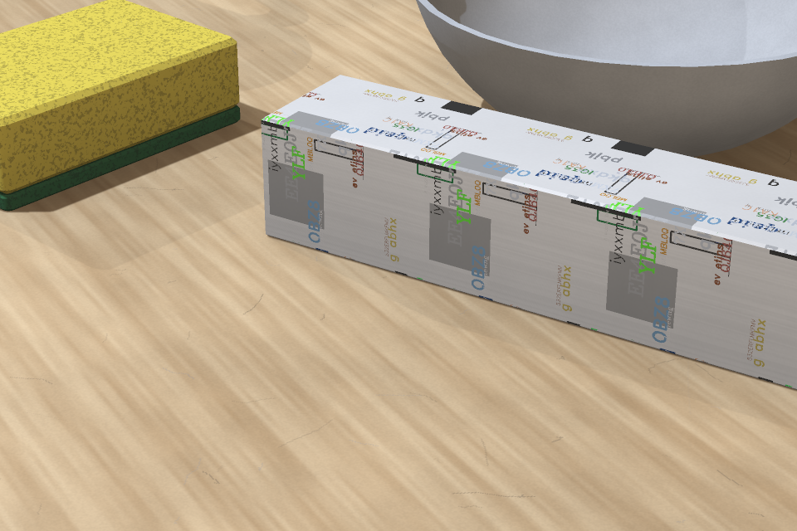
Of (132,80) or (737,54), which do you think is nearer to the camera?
(132,80)

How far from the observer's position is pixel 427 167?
53.5cm

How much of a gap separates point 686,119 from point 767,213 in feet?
0.309

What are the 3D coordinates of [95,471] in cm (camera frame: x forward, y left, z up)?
(46.2, 7.9, -5.4)

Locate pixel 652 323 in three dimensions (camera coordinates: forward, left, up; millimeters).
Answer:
(514, -73, -17)

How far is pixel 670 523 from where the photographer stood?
1.448ft

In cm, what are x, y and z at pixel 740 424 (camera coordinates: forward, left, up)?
(48.2, -9.3, -4.3)

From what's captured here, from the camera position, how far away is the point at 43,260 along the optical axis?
0.568 m

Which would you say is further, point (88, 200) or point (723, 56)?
point (723, 56)

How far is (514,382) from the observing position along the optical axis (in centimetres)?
50.2

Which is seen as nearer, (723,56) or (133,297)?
(133,297)

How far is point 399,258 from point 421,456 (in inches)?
4.03

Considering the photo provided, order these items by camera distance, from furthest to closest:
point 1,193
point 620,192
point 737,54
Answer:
point 737,54 > point 1,193 > point 620,192

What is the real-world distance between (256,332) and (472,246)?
0.070m

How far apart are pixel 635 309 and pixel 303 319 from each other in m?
0.099

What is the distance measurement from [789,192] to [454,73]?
0.225 metres

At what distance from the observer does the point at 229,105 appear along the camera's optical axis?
0.660 m

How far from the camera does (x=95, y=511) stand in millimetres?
446

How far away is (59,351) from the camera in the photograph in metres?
0.517

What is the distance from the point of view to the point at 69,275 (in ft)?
1.834

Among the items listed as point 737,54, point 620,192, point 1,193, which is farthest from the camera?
point 737,54

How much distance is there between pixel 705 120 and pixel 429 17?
0.339 feet

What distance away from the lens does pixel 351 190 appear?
555mm
